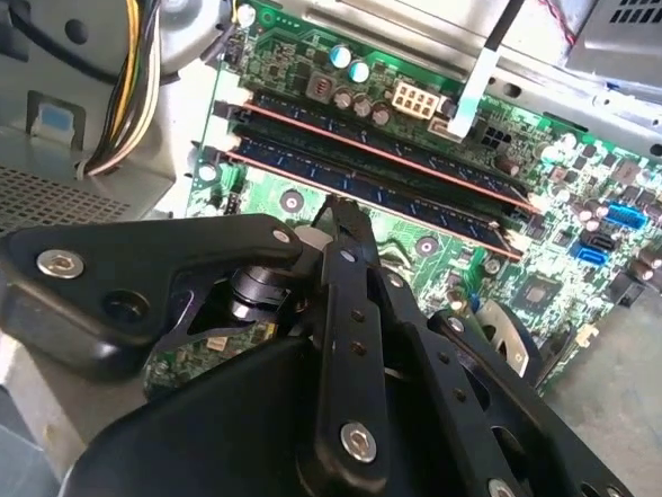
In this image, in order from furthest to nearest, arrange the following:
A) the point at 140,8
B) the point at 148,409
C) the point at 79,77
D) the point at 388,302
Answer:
the point at 79,77
the point at 140,8
the point at 388,302
the point at 148,409

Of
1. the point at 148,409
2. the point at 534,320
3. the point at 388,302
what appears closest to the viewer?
the point at 148,409

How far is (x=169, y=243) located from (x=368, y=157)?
13.4cm

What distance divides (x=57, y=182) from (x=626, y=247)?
11.10 inches

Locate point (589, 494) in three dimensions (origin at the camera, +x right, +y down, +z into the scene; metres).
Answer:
(0.046, 0.044, 0.079)

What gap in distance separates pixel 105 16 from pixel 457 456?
0.716 ft

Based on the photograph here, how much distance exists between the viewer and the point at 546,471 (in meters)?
0.083

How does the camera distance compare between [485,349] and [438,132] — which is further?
[438,132]

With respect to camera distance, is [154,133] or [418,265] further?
[418,265]

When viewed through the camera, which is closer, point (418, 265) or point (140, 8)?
point (140, 8)

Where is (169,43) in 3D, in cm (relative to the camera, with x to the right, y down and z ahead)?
(-7.3, -9.3, 19.8)

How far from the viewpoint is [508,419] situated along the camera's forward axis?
3.77 inches

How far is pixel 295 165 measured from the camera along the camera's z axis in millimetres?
192

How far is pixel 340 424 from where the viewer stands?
0.210 ft

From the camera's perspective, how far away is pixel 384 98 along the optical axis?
0.198 metres

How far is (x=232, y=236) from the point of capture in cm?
10.0

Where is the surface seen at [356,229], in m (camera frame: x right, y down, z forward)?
(0.008, -0.006, 0.142)

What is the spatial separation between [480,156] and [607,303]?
0.123m

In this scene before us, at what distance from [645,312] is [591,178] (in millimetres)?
82

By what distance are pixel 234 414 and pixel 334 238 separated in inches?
2.93

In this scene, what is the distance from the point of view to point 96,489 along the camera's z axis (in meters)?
0.049

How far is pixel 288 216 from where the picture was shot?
22.8 cm

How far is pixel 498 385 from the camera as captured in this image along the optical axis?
10.1 centimetres
